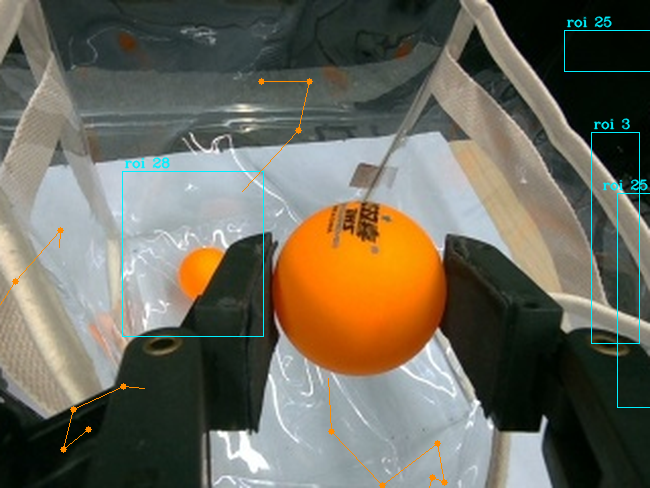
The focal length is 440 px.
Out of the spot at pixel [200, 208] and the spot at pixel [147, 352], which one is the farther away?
The spot at pixel [200, 208].
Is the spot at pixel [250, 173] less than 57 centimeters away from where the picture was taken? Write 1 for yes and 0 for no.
1
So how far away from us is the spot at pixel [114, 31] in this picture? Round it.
22 centimeters.
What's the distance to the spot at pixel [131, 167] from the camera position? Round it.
36 centimeters.
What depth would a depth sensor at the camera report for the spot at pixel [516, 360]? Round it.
7 centimeters.
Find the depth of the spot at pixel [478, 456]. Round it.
32 centimeters.
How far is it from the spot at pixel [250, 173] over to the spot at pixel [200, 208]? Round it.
5 centimeters.
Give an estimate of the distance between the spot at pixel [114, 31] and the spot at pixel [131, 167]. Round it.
16 centimeters.
